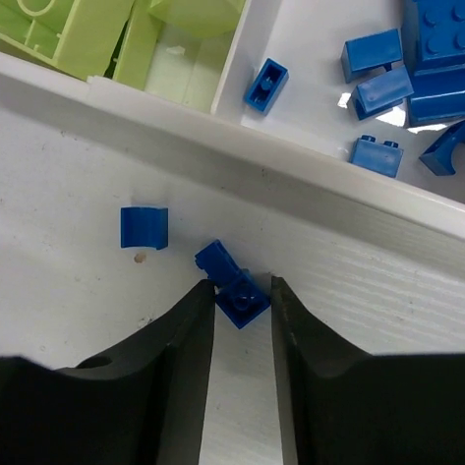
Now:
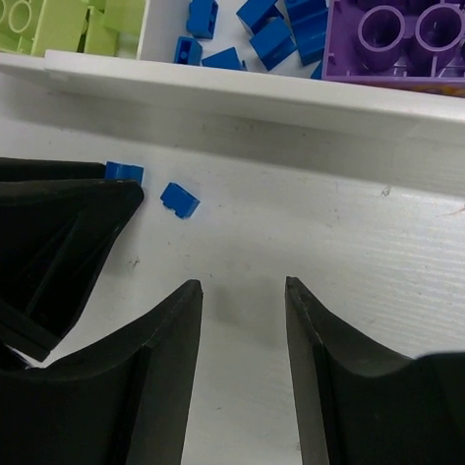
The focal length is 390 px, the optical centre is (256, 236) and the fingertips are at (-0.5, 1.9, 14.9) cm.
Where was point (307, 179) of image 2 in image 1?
[381, 261]
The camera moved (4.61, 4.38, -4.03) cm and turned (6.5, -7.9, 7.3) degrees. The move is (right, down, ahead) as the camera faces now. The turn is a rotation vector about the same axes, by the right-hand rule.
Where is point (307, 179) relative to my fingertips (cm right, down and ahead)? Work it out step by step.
Same point in image 1: (381, 261)
Lens distortion: small
Corrected for the turn = (381, 261) rotated by (-6.5, 7.9, -7.3) degrees = (451, 288)
Parallax in x = 451 - 307 = 144 px
Pixels from centre = 451 - 256 = 195 px
Depth = (focal length * move right - pixels from centre * move ahead) / parallax = (390 * 4.61 - 195 * (-4.03)) / 144 = (1797.9 - (-785.85)) / 144 = 2583.75 / 144 = 17.9 cm
Right of the camera = (x - centre x) * depth / focal length = (307 - 256) * 17.9 / 390 = 2.3 cm
Down from the camera = (y - centre y) * depth / focal length = (179 - 236) * 17.9 / 390 = -2.6 cm
Offset = (right, down, depth) - fingertips = (2.3, -2.6, 17.9) - (-0.5, 1.9, 14.9) = (2.8, -4.5, 3.0) cm
If I closed now, would that point be between the fingertips? no
